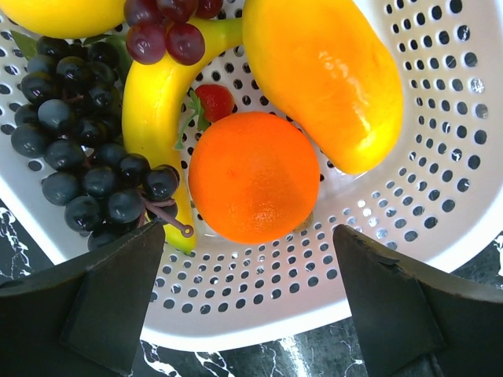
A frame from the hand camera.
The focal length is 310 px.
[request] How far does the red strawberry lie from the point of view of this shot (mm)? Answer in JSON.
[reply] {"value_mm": 194}
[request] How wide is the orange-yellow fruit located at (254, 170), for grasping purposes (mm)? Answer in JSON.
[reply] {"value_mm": 74}
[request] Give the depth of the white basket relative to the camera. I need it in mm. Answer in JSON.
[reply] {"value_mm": 184}
